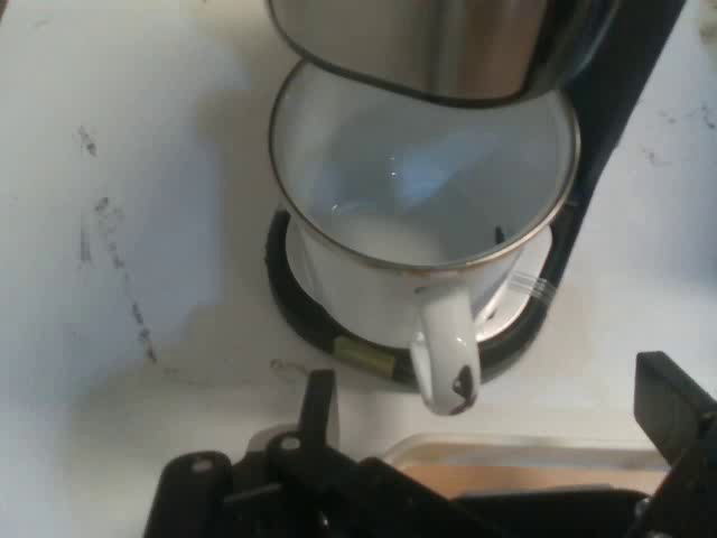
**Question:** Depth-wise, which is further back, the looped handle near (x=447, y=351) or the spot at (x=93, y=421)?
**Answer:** spot at (x=93, y=421)

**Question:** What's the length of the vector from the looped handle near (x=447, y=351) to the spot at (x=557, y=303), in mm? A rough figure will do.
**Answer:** 112

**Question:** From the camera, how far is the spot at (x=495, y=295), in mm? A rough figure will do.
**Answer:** 234

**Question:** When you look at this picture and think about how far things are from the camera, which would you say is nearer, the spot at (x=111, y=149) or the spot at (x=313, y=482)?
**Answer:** spot at (x=313, y=482)

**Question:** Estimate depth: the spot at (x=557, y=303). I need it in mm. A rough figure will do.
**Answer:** 277

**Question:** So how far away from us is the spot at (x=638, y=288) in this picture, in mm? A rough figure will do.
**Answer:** 281

